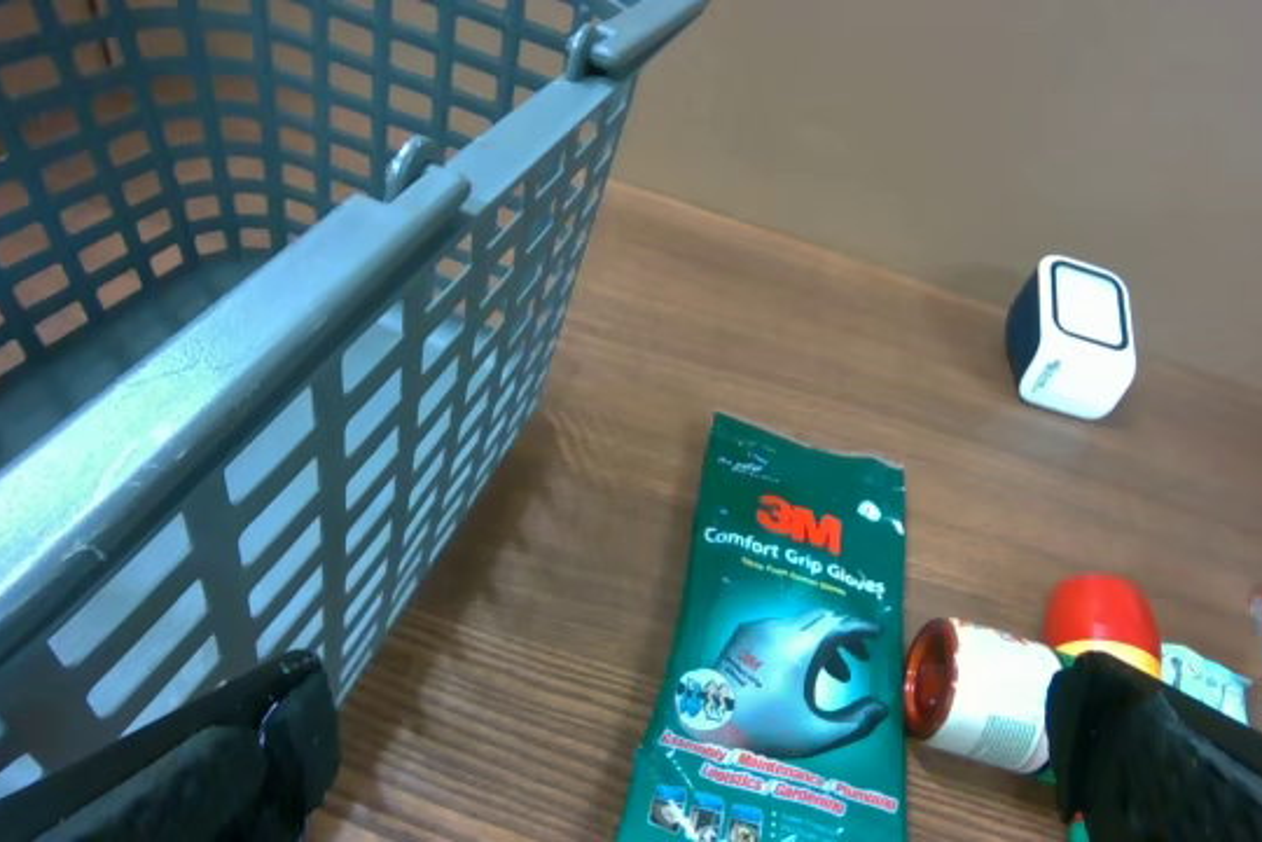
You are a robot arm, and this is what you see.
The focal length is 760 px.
**Question:** Compared to the white barcode scanner, is the basket @ (276,183) more to the left or to the right in this photo?
A. left B. right
**Answer:** A. left

**Question:** Is the width of the white barcode scanner too great for fingers that open to 1.8 in?
A. No B. Yes
**Answer:** B. Yes

**Question:** What 3D move in camera directions (left/right, up/down, forward/back) takes the packet @ (772,749) to the position of the basket @ (276,183)?
A. right by 11.6 in, down by 11.9 in, forward by 4.2 in B. left by 11.6 in, up by 11.9 in, forward by 4.2 in C. right by 11.6 in, up by 11.9 in, forward by 4.2 in D. left by 11.6 in, down by 11.9 in, forward by 4.2 in
**Answer:** B. left by 11.6 in, up by 11.9 in, forward by 4.2 in

**Question:** Which vertical direction in the image is the white barcode scanner from the basket @ (276,183)? Select up or down.
A. up B. down
**Answer:** B. down

**Question:** Is the packet supposed to come closer to the camera or go farther from the camera to get to the white barcode scanner?
A. closer B. farther
**Answer:** B. farther

